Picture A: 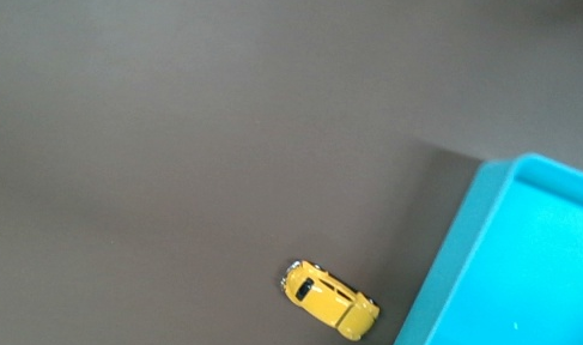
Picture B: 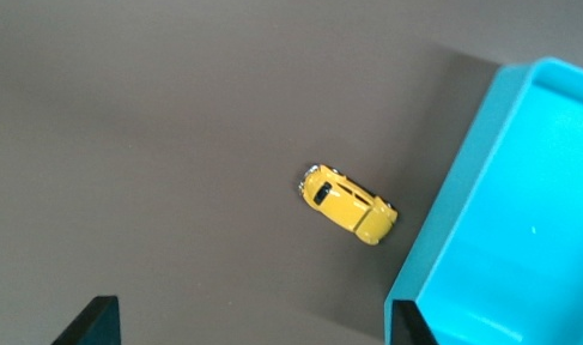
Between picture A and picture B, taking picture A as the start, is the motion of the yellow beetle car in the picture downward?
No.
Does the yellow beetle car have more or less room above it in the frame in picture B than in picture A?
Less.
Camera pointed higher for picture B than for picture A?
No.
